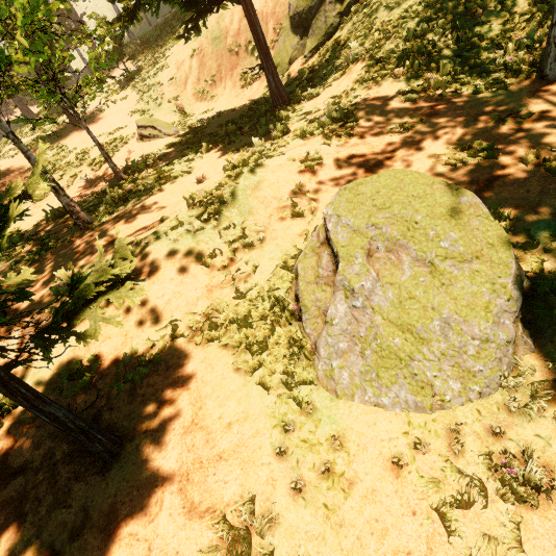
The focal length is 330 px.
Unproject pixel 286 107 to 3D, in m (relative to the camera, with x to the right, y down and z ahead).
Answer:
(0.32, -6.26, 12.21)

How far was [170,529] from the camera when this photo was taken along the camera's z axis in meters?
3.31

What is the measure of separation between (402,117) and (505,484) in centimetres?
778

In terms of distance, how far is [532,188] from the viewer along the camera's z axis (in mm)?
5157

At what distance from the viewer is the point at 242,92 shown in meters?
17.2

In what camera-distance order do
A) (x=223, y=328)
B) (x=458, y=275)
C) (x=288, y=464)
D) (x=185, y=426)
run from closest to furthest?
(x=288, y=464) → (x=458, y=275) → (x=185, y=426) → (x=223, y=328)

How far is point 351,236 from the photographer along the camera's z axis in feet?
13.6

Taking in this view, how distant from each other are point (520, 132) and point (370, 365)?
19.2 feet

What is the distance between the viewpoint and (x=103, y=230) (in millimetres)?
8984

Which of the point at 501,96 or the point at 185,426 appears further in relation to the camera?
the point at 501,96

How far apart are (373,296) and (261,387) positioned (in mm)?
1776

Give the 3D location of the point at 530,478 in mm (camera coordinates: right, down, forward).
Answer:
(1972, 1566, 2620)

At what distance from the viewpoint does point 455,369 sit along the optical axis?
336cm

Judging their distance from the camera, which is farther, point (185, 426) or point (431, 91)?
point (431, 91)

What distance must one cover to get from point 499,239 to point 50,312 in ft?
25.7

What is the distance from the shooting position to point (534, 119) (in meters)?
6.55

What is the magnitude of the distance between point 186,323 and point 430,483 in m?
4.04

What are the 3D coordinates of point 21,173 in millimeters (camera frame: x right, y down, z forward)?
(-13486, -5499, 17419)

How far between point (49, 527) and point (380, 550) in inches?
144

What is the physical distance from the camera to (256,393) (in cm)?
415

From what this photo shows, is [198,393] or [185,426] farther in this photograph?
[198,393]

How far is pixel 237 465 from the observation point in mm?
3568

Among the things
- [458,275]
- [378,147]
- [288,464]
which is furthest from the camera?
[378,147]
